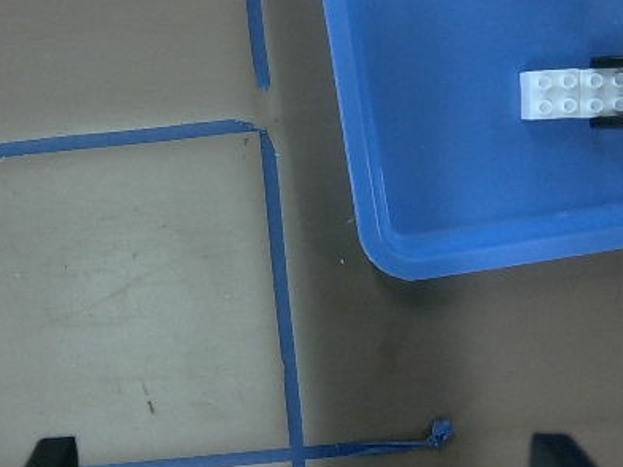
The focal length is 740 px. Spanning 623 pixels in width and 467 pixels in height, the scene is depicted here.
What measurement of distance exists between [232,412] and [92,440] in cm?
10.4

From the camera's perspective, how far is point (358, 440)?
1.793 feet

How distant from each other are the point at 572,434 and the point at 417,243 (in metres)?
0.18

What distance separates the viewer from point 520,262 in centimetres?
50.1

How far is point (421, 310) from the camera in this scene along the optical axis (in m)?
0.53

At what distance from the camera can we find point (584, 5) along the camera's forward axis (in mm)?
505

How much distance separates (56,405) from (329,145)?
271mm

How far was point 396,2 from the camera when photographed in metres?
0.50

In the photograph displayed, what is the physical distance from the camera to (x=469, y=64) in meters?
0.51

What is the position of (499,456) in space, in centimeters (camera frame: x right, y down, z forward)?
(13.4, 15.9, 55.5)

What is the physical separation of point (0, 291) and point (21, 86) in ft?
0.48

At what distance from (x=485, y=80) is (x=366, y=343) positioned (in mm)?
202

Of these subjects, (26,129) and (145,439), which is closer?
(26,129)

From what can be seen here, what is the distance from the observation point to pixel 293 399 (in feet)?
1.77

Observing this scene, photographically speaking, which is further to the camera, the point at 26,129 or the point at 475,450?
the point at 475,450

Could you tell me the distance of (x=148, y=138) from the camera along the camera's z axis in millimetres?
502

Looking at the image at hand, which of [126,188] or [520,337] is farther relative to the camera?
[520,337]

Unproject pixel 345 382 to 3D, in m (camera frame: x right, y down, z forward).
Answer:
(0.024, 0.106, 0.539)

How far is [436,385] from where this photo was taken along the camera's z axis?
0.54 m

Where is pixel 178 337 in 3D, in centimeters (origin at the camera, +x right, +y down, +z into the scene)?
(-9.5, 7.4, 52.6)

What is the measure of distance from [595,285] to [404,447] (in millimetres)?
177
